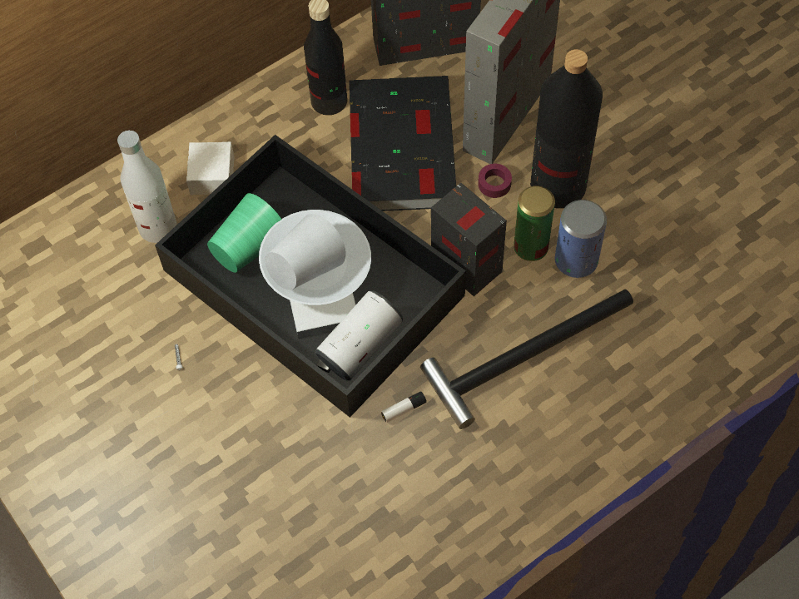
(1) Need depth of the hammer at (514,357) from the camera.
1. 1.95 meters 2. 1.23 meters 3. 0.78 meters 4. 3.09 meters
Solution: 1
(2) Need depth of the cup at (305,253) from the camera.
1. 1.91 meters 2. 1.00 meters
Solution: 1
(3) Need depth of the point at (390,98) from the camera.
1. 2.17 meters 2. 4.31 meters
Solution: 1
